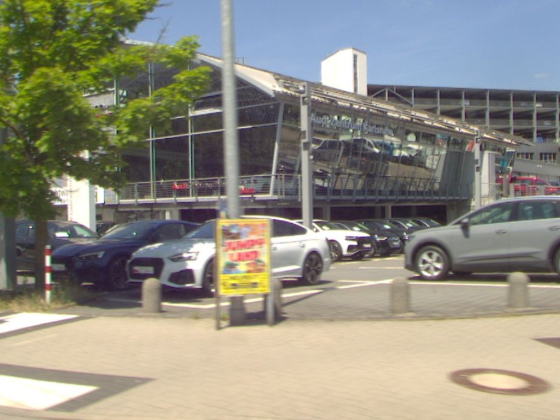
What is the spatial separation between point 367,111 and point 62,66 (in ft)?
86.0

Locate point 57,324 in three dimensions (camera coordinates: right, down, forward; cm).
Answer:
(-280, 139, 772)

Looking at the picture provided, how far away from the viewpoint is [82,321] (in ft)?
25.8

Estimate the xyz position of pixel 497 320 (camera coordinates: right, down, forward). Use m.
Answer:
(2.70, 1.32, 8.05)

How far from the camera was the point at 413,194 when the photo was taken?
41868 millimetres

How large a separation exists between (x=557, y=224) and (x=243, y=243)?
7275mm

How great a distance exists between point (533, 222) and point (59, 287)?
878cm

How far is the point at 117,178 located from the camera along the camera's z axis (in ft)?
37.0

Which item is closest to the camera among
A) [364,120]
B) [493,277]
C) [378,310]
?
[378,310]

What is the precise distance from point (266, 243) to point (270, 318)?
33.8 inches

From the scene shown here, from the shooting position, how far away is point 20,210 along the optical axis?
915cm

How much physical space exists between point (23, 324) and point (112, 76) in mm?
4242

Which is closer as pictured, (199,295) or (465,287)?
(199,295)

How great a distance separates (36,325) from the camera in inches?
301

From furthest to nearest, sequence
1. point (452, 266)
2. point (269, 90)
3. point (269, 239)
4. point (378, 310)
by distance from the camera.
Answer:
point (269, 90) → point (452, 266) → point (378, 310) → point (269, 239)

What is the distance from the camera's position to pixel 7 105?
884cm

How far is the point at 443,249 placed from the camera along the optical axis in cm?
1343

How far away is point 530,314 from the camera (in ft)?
27.2

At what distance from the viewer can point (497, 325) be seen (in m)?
7.73

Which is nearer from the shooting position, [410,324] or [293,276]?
[410,324]

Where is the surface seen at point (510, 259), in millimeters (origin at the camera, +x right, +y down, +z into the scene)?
(4409, 906, 12449)

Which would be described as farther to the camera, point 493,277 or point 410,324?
point 493,277

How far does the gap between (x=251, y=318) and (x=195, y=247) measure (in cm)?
289
